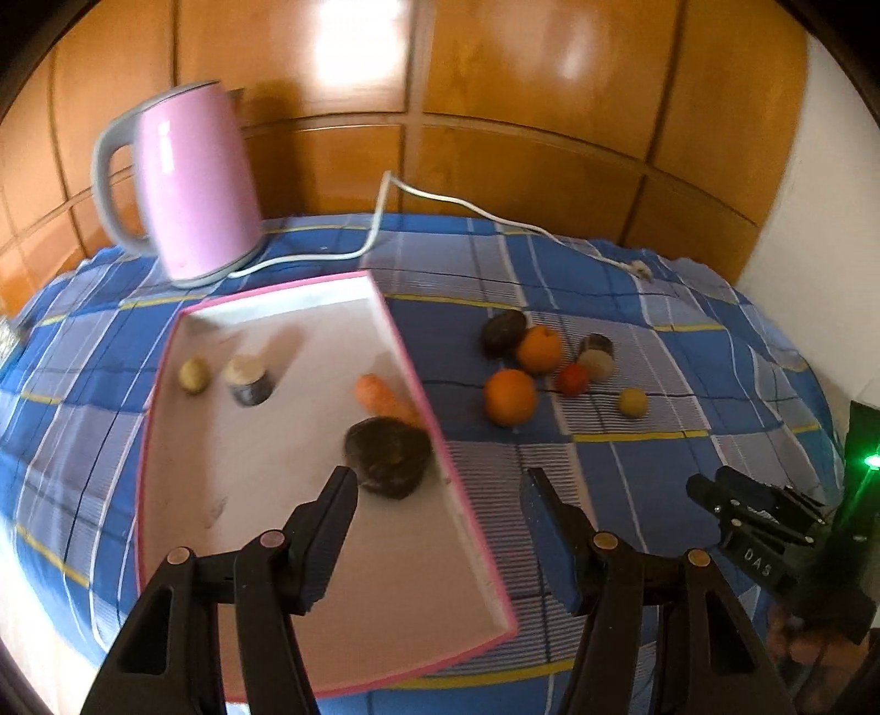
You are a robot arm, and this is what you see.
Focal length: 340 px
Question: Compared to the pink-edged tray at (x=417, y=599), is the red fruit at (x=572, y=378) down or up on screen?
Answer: Up.

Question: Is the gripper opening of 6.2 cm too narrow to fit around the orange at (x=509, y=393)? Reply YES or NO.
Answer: NO.

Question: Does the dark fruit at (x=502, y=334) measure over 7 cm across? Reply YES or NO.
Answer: NO.

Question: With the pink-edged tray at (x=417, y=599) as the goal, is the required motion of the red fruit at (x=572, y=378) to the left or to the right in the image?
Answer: Left.

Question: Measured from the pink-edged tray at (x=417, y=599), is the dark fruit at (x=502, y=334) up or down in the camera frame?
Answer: Up.

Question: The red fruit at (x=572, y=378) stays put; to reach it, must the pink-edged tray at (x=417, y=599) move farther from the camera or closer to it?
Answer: Farther.

